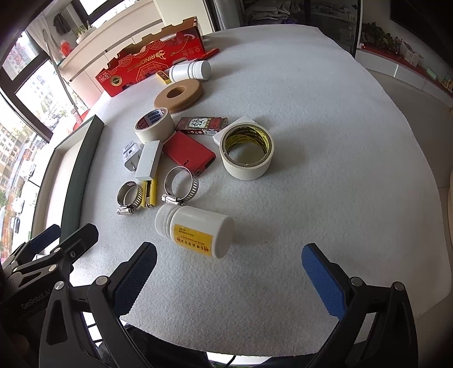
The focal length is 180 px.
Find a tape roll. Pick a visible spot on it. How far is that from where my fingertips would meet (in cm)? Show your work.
Where the fingertips would meet: pixel (230, 241), depth ≈ 12.9 cm
Tape roll: pixel (241, 133), depth ≈ 16.1 cm
Ahead = object depth − fingertip depth = 16.1 − 12.9 = 3.2 cm
Right of the fingertips ≈ 1.1 cm
Down from the fingertips ≈ -9.4 cm
Straight-line distance = √(ahead² + right² + down²) = √(3.2² + 1.1² + (-9.4)²) = 10.0 cm
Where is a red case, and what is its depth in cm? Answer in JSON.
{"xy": [189, 153], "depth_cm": 18.4}
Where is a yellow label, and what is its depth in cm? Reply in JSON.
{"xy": [192, 239], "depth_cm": 12.3}
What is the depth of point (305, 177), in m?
0.16
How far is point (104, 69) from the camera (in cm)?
29.9
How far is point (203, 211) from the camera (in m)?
0.14
